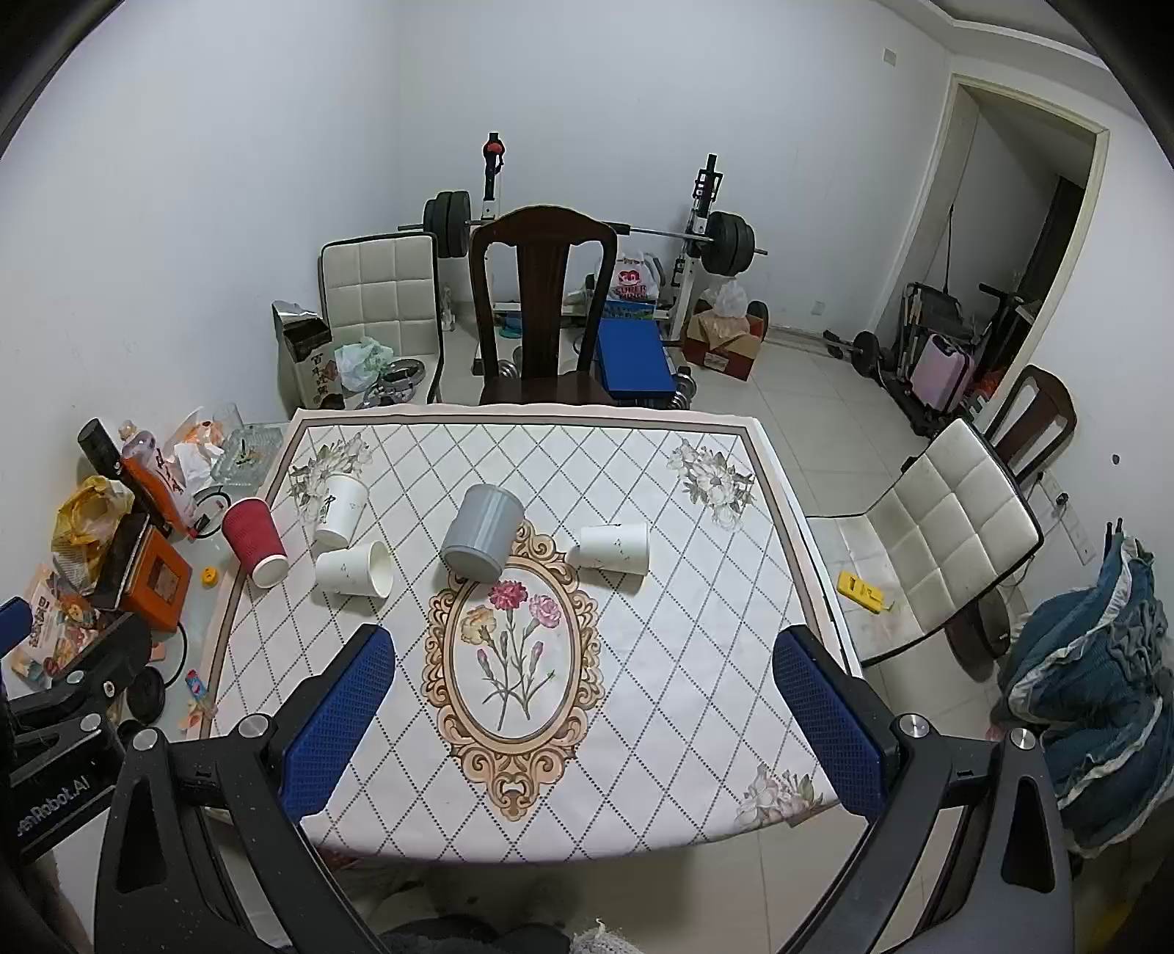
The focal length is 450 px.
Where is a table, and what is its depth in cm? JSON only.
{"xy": [660, 733], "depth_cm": 47.9}
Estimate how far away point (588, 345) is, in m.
1.427
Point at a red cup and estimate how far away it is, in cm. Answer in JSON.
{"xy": [254, 539], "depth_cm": 50.6}
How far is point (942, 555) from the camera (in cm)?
87.3
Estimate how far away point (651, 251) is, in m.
2.237
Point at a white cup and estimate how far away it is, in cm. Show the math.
Location: (609, 549)
Edges: (608, 525), (608, 571)
Span in the image = 571 - 525 = 46 px
Real span ≈ 6.1 cm
Distance from the camera = focal length × real span / span in the image = 450 × 6.1 / 46 = 59.7 cm
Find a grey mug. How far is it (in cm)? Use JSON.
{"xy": [483, 530], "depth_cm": 55.2}
